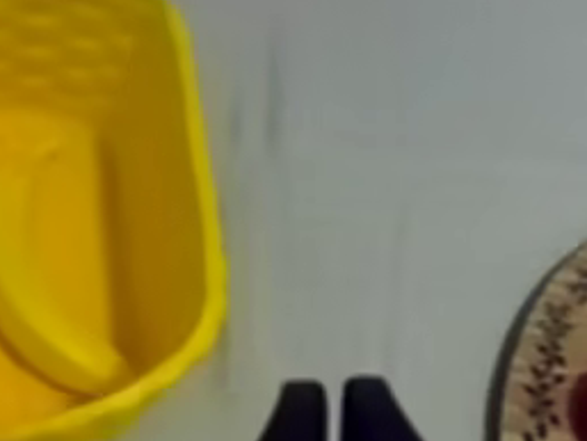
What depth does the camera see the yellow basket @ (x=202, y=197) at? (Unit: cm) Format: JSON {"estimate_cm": 37.5}
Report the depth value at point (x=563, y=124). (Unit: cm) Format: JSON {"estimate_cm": 57.5}
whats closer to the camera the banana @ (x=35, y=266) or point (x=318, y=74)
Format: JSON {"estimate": "banana @ (x=35, y=266)"}
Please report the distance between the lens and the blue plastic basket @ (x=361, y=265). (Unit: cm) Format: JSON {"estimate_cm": null}
